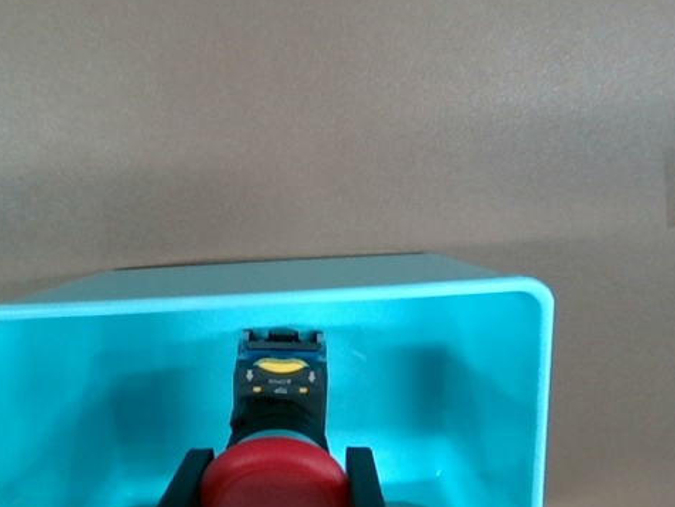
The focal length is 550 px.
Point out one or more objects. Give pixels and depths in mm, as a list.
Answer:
- cyan box [253,291]: 130 mm
- red button [277,504]: 128 mm

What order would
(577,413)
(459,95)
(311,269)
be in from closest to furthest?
(311,269), (459,95), (577,413)

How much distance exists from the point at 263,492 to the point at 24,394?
0.239 ft

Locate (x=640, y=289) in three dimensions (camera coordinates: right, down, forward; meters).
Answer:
(0.114, 0.014, 0.211)

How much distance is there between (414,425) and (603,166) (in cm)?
11.7

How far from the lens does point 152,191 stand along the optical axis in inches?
7.40

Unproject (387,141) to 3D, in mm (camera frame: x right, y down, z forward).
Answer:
(17, -39, 192)

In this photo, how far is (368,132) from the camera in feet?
0.63

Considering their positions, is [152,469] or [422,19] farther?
[152,469]

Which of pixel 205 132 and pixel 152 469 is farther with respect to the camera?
pixel 152 469

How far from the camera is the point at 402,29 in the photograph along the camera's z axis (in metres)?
0.19

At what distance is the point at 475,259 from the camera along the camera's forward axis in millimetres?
203

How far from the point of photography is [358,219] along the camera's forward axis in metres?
0.20

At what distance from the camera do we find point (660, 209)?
0.675 ft

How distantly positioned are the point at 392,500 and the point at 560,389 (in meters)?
0.08

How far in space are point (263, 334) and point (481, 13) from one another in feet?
0.43

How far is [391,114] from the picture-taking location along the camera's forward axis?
0.625 feet

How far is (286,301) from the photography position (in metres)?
0.13
